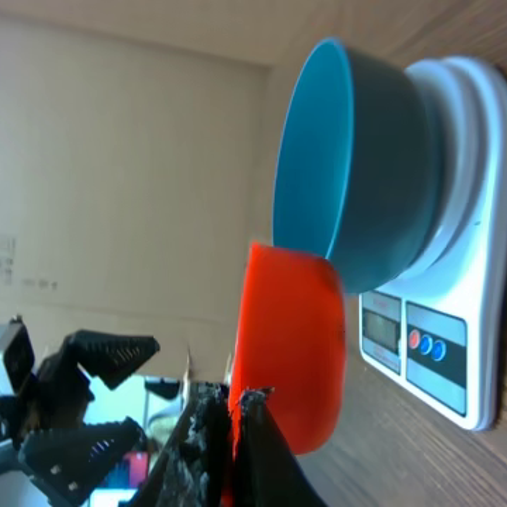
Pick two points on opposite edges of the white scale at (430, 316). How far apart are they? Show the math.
Physical size ≈ 21.4 cm
Opposite edges: (423, 400), (457, 57)
Size in pixels = √((457 − 423)² + (400 − 57)²) = 345 px
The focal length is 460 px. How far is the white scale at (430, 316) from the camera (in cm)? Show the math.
Depth = focal length × physical size ÷ size in pixels = 460 × 21.4 ÷ 345 = 28.5 cm
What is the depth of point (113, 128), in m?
1.037
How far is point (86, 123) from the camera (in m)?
1.027
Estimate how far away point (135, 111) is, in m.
1.035
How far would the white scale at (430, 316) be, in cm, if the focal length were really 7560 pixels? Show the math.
Depth = focal length × physical size ÷ size in pixels = 7560 × 21.4 ÷ 345 = 468.9 cm
